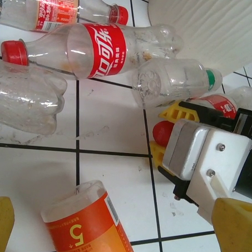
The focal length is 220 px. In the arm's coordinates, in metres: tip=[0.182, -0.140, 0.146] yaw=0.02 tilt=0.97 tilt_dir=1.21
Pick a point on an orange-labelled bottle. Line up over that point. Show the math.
Orange-labelled bottle: pixel (91, 227)
Going straight down, the gripper lands at: (56, 214)
Gap right in the image ≈ 0.024 m
Gap up in the image ≈ -0.009 m
Image right, in the arm's axes = (cos(yaw), sin(yaw)) = (cos(0.02), sin(0.02)) = (1.000, 0.020)
Image up, in the arm's axes = (-sin(yaw), cos(yaw)) = (-0.020, 1.000)
Move = gap right × image right + gap up × image up = 0.024 × (1.000, 0.020) + (-0.009) × (-0.020, 1.000) = (0.024, -0.009) m
Target = tip + move = (0.182, -0.140) + (0.024, -0.009) = (0.206, -0.149) m
Length of the move = √(0.024² + (-0.009)²) = 0.026 m
Already lined up (within 0.02 m)? 0.026 ≥ 0.02, so no
